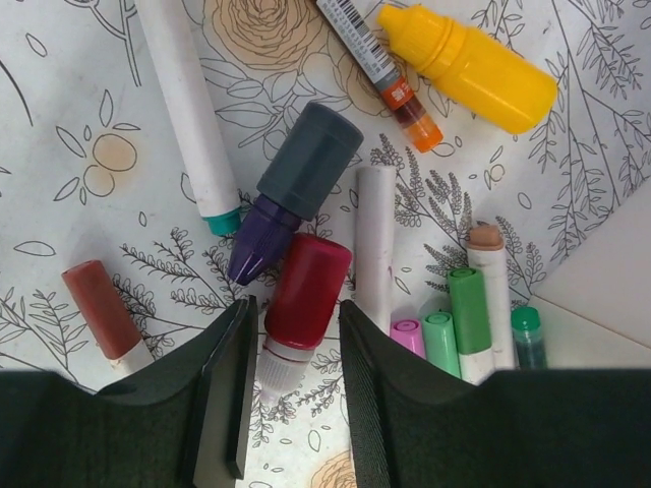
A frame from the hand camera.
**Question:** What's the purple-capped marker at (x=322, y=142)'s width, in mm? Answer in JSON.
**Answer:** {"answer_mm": 19}

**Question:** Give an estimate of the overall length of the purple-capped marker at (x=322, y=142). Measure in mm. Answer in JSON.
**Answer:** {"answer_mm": 58}

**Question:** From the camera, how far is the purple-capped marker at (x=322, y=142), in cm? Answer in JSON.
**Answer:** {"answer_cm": 12.8}

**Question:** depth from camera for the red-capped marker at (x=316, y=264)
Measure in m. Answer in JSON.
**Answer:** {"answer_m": 0.131}

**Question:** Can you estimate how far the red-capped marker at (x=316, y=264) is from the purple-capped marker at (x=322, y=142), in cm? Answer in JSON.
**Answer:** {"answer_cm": 3.6}

